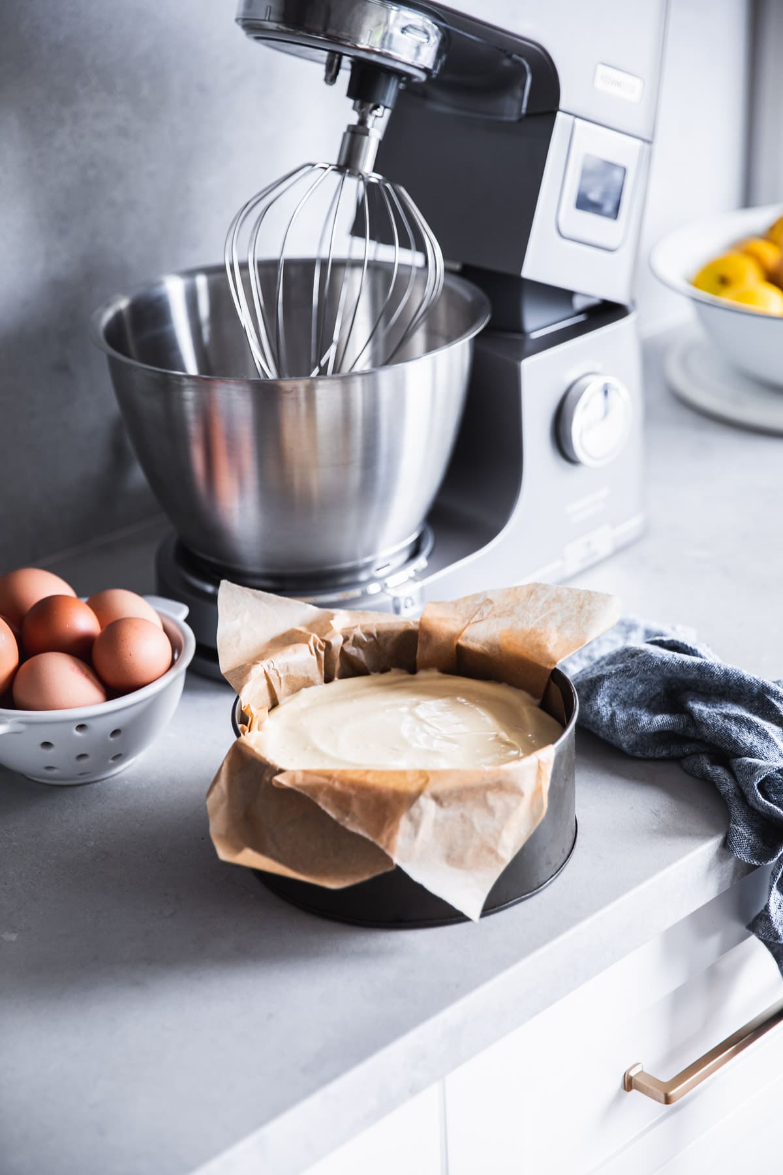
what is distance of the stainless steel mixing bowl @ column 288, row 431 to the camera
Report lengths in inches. 42.6 in
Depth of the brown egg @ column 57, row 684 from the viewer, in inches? 39.6 in
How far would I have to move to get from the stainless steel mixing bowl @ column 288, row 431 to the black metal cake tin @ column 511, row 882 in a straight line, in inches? 12.2 in
